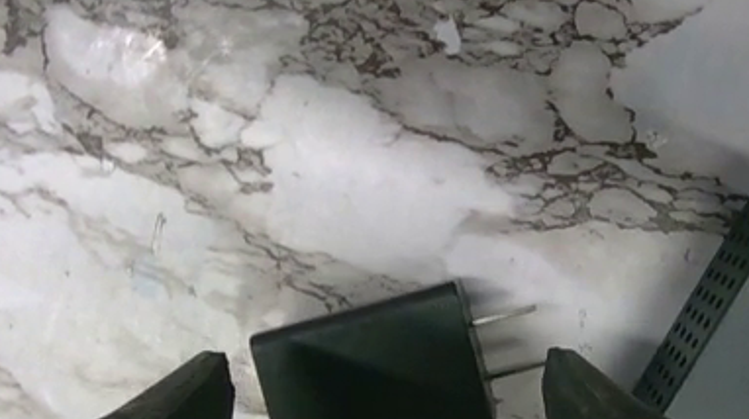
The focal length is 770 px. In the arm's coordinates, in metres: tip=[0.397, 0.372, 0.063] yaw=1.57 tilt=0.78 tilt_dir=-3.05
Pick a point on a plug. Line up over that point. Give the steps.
Plug: pixel (377, 382)
Where the gripper would land: (399, 347)
Offset right in the picture ≈ -0.005 m
Offset up in the picture ≈ -0.008 m
Picture right, in the arm's axes = (cos(yaw), sin(yaw)) = (cos(1.57), sin(1.57)) = (0.001, 1.000)
Picture up, in the arm's axes = (-sin(yaw), cos(yaw)) = (-1.000, 0.001)
Move = offset right × picture right + offset up × picture up = -0.005 × (0.001, 1.000) + (-0.008) × (-1.000, 0.001) = (0.008, -0.005) m
New position = tip + move = (0.397, 0.372) + (0.008, -0.005) = (0.405, 0.367) m
Length of the move = √(0.008² + (-0.005)²) = 0.009 m
Already lined up (within 0.02 m)? 0.009 < 0.02, so yes
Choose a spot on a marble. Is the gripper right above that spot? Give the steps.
Marble: pixel (259, 94)
Where the gripper would land: (399, 347)
Offset right in the picture ≈ -0.036 m
Offset up in the picture ≈ 0.058 m
Picture right, in the arm's axes = (cos(yaw), sin(yaw)) = (cos(1.57), sin(1.57)) = (0.001, 1.000)
Picture up, in the arm's axes = (-sin(yaw), cos(yaw)) = (-1.000, 0.001)
Move = offset right × picture right + offset up × picture up = -0.036 × (0.001, 1.000) + 0.058 × (-1.000, 0.001) = (-0.058, -0.036) m
New position = tip + move = (0.397, 0.372) + (-0.058, -0.036) = (0.339, 0.336) m
Length of the move = √((-0.058)² + (-0.036)²) = 0.068 m
Lined up (within 0.02 m)? 0.068 ≥ 0.02, so no
